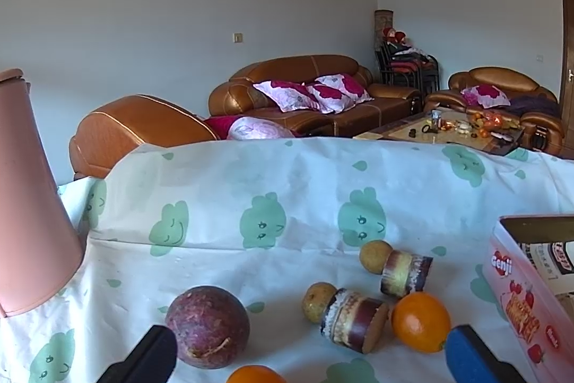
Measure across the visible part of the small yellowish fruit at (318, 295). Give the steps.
Actual size ≈ 2.6 cm
Edge pixels: (307, 318), (326, 282)
Apparent size = sqrt((326 - 307)^2 + (318 - 282)^2) = 41 px
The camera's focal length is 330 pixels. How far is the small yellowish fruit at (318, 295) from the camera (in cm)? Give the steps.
Depth = focal length * actual size / apparent size = 330 * 2.6 / 41 = 20.9 cm
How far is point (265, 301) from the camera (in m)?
0.230
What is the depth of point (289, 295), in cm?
23.4
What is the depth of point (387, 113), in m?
2.771
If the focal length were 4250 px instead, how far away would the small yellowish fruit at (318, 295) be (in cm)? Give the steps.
Depth = focal length * actual size / apparent size = 4250 * 2.6 / 41 = 269.5 cm
